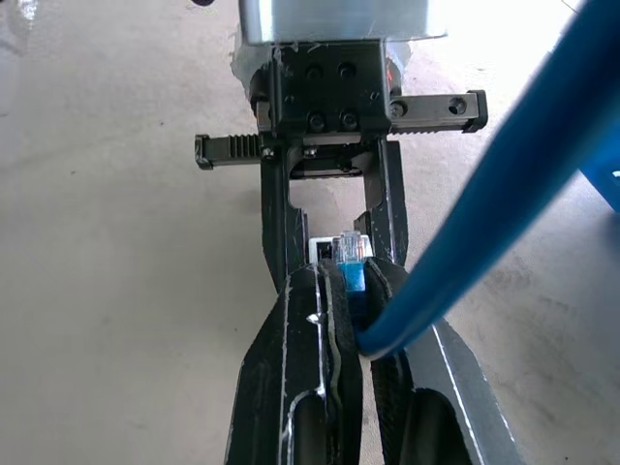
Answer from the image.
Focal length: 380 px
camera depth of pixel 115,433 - 13 centimeters.
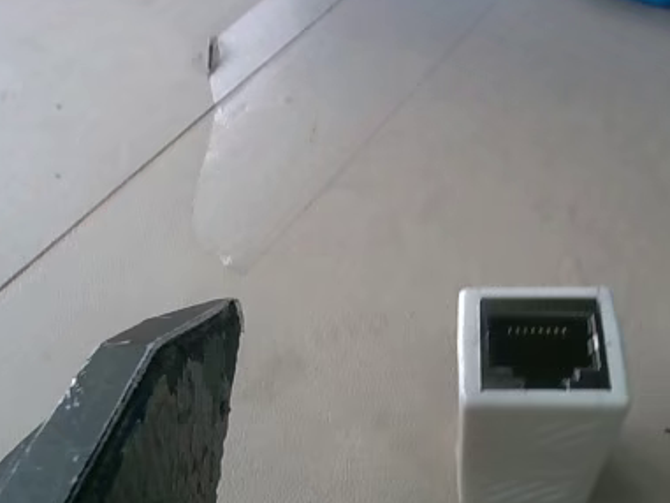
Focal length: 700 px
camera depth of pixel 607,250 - 13 centimeters.
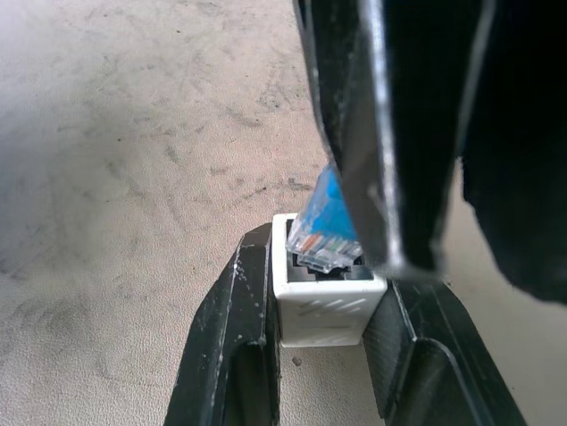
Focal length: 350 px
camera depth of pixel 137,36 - 15 centimeters.
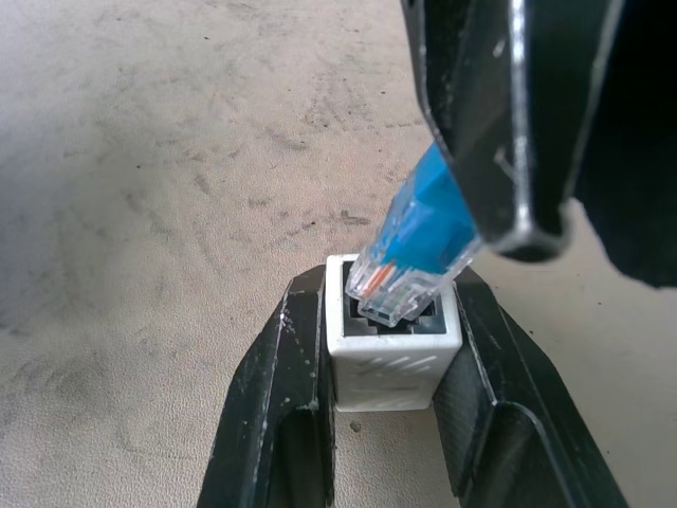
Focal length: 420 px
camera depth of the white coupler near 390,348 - 7 centimeters.
